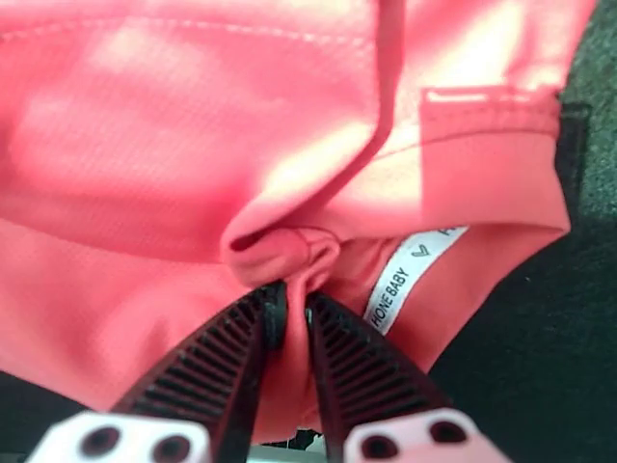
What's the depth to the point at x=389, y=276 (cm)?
around 12.6 cm
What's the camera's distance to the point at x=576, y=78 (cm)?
around 10.4 cm
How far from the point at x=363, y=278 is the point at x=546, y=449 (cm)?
around 12.4 cm
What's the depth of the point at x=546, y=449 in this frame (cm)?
around 18.1 cm
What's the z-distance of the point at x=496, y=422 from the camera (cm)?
around 17.6 cm
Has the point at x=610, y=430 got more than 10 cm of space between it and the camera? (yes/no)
yes
